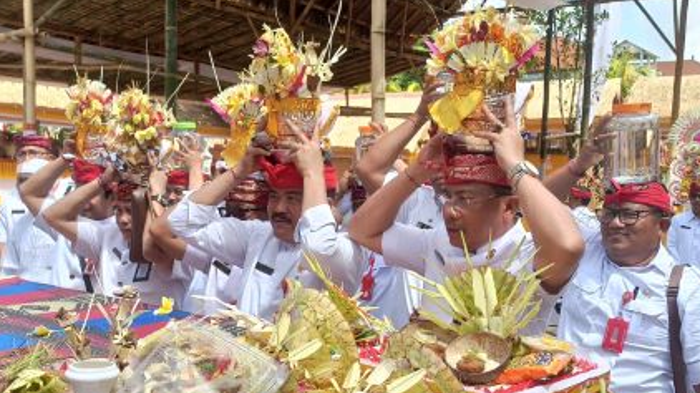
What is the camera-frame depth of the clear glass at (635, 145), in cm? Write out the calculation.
Opposite edges: (632, 114), (632, 183)
Actual size across the view ≈ 28.0 cm
Size in the image = 183 − 114 = 69 px
Focal length ≈ 760 px
Distance from the camera = focal length × actual size / size in the image = 760 × 28.0 / 69 = 308.4 cm
